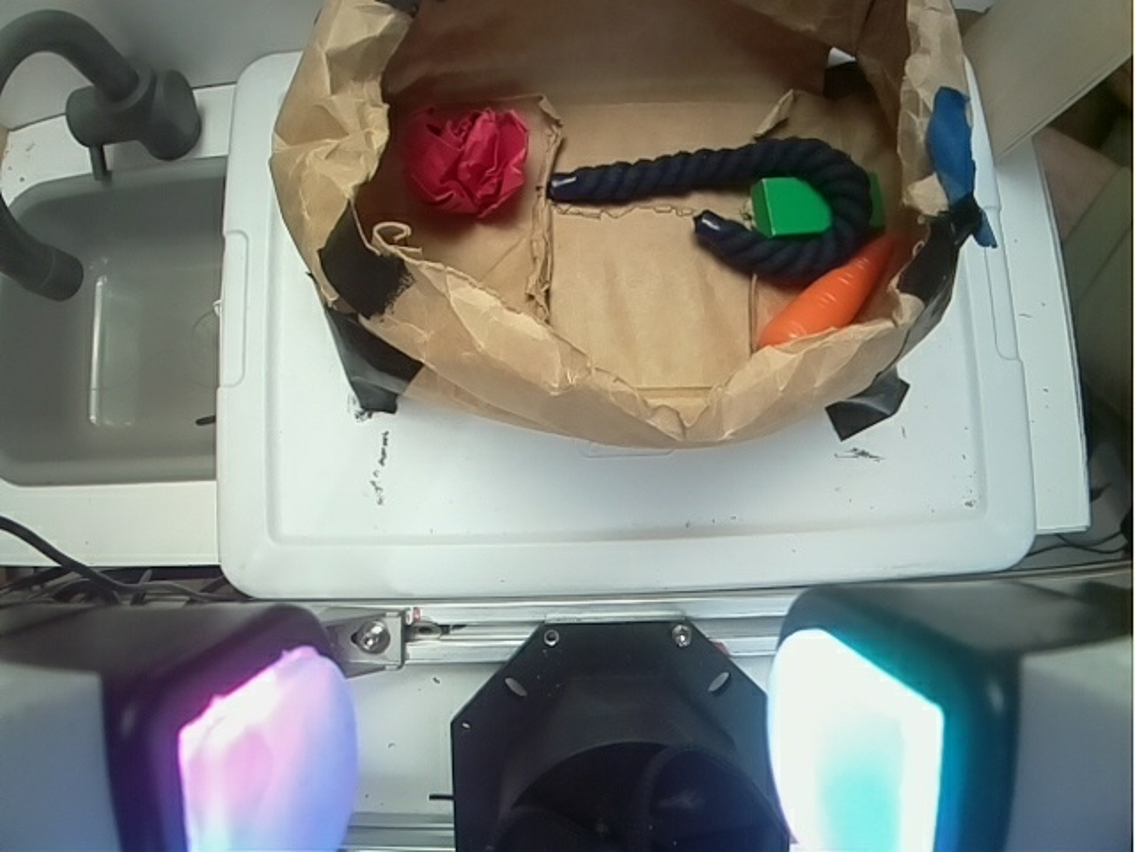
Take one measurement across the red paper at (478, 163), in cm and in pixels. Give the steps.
Physical size ≈ 5.6 cm
Opposite edges: (401, 163), (524, 163)
Apparent size = 524 - 401 = 123 px
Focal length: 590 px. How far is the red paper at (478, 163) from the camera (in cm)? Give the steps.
Depth = focal length × physical size / apparent size = 590 × 5.6 / 123 = 26.9 cm
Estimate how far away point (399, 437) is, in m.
0.29
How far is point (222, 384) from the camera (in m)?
0.30
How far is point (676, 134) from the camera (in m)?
0.30
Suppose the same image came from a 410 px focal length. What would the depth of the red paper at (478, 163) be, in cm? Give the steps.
Depth = focal length × physical size / apparent size = 410 × 5.6 / 123 = 18.7 cm
